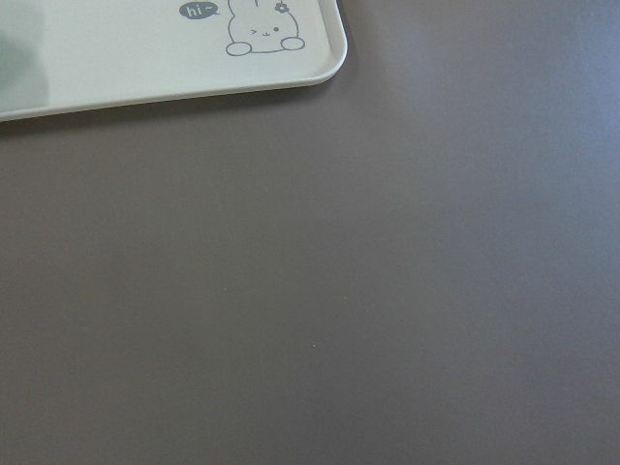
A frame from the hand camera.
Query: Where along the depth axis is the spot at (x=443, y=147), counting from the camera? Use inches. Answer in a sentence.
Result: From where the picture was taken, the spot at (x=443, y=147) is about 13 inches away.
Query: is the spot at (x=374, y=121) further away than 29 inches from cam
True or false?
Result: False.
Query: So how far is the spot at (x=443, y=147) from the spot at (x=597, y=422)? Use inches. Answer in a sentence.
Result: A string stretched from the spot at (x=443, y=147) to the spot at (x=597, y=422) would measure 8 inches.
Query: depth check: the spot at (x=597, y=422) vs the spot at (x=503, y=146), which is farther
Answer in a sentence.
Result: Depth comparison of the spot at (x=597, y=422) and the spot at (x=503, y=146): the farther is the spot at (x=503, y=146).
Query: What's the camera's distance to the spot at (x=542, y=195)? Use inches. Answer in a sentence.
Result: The depth of the spot at (x=542, y=195) is 13 inches.
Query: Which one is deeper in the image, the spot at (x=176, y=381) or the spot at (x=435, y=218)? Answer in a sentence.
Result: Of the spot at (x=435, y=218) and the spot at (x=176, y=381), the more remote from the camera is the spot at (x=435, y=218).
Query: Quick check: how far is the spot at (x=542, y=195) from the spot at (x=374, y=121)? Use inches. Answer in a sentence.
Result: The actual distance between the spot at (x=542, y=195) and the spot at (x=374, y=121) is close to 5 inches.
